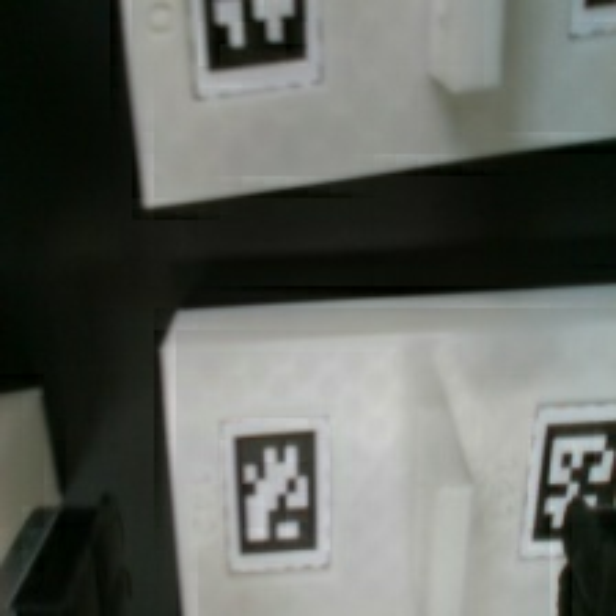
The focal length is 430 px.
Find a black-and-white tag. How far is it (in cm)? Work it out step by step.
Position in the image: (276, 471)
Opposite edges: (226, 495), (328, 495)
Size in pixels = 328 - 226 = 102 px
Physical size: about 2.5 cm
Distance = focal length * physical size / size in pixels = 430 * 2.5 / 102 = 10.5 cm
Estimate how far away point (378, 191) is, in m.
0.103
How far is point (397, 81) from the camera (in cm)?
8.6
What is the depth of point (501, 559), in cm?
11.1
